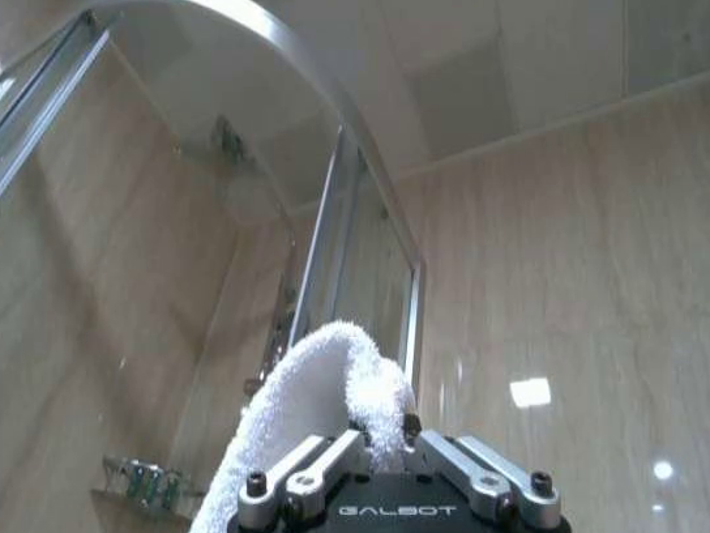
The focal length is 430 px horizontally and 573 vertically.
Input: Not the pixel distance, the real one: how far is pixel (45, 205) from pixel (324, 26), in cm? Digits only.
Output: 87.1
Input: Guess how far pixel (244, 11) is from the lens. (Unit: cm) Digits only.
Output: 89.9
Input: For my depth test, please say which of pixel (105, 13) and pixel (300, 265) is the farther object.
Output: pixel (300, 265)
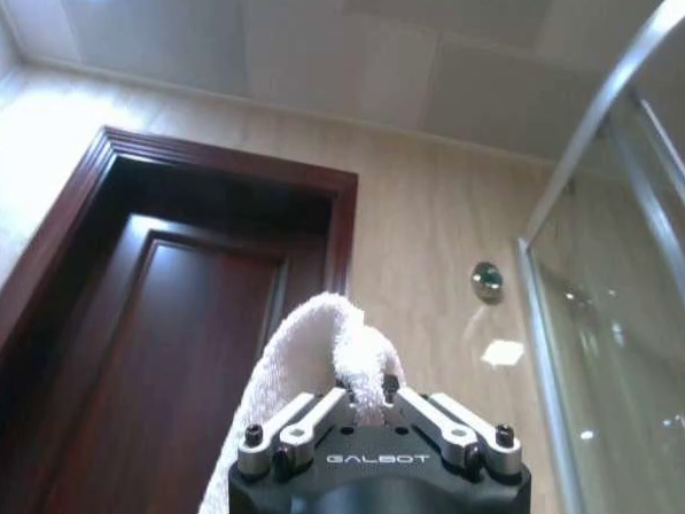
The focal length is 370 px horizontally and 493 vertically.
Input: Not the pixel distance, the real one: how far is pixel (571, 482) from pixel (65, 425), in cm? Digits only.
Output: 114.8
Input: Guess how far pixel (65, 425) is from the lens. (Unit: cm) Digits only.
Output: 85.3
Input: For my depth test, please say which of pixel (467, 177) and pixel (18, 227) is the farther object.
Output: pixel (467, 177)
